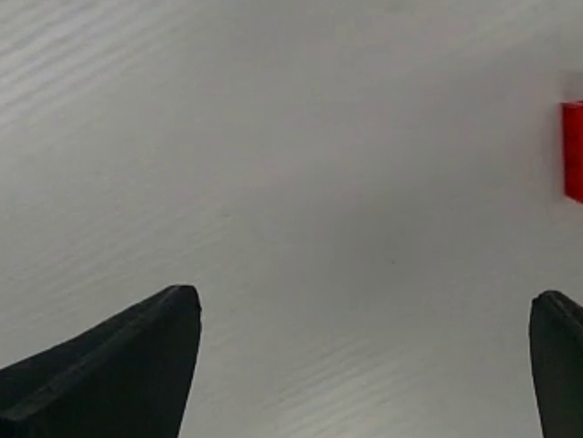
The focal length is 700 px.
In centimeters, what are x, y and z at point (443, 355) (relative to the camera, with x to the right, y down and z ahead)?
(5.3, 4.7, 23.5)

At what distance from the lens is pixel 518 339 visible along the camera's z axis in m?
0.234

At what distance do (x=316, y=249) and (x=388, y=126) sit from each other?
0.151ft

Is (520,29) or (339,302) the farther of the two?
(339,302)

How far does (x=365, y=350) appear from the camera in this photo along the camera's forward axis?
23.5 centimetres

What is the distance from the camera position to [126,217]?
8.90 inches

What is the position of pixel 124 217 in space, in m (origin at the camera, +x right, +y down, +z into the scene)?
(-0.051, -0.001, 0.226)

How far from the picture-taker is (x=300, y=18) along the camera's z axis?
0.212 meters

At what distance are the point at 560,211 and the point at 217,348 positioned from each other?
124 mm

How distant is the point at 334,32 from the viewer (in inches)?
8.38

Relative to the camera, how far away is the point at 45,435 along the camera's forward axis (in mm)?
89

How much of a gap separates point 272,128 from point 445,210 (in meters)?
0.062

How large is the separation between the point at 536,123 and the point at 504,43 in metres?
0.028

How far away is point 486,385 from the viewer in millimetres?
237

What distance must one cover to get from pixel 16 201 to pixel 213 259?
2.45 inches

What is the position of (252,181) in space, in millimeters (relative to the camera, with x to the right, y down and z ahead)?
(-12, -12, 223)

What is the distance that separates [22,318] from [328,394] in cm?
10.3

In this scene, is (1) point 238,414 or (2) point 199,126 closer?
(2) point 199,126

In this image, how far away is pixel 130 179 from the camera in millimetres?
224

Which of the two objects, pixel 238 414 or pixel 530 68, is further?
pixel 238 414

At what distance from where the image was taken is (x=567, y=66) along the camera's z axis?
21.3 cm
